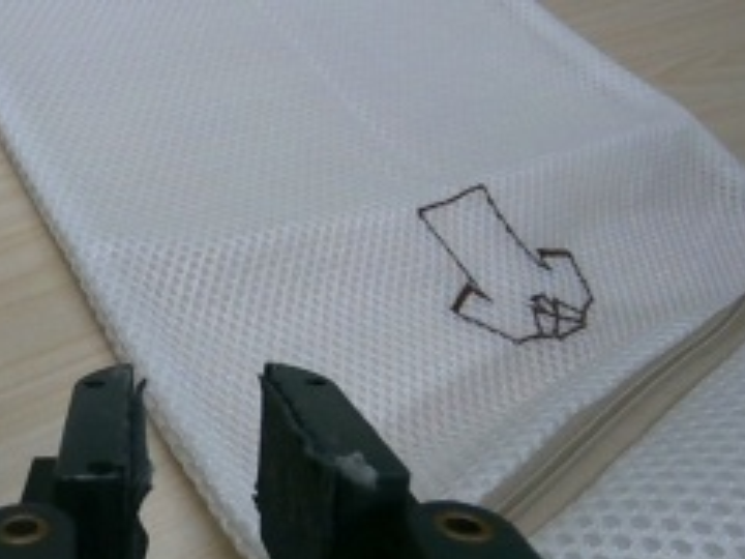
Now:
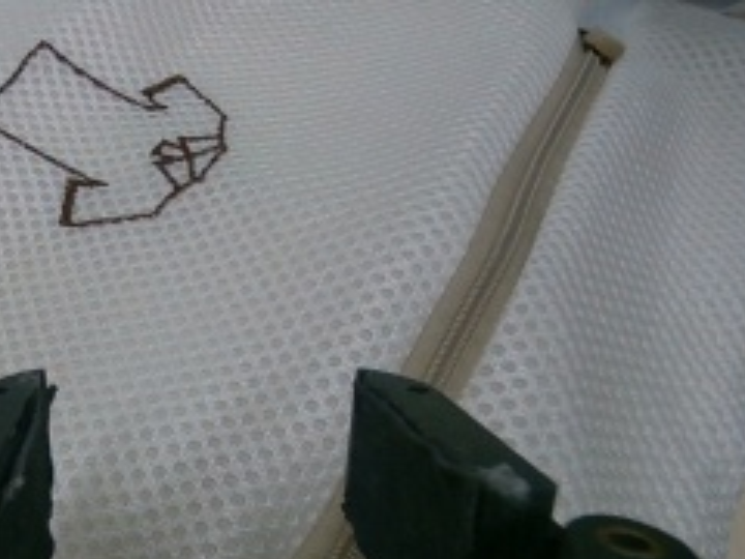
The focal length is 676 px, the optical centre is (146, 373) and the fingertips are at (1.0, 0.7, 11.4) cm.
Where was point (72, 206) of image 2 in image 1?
[463, 302]
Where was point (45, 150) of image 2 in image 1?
[458, 256]
